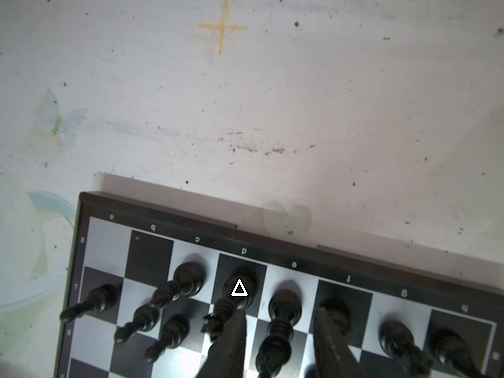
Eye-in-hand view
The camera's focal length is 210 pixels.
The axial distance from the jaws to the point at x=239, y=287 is 3 centimetres.
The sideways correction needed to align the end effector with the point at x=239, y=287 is 2 centimetres to the left.
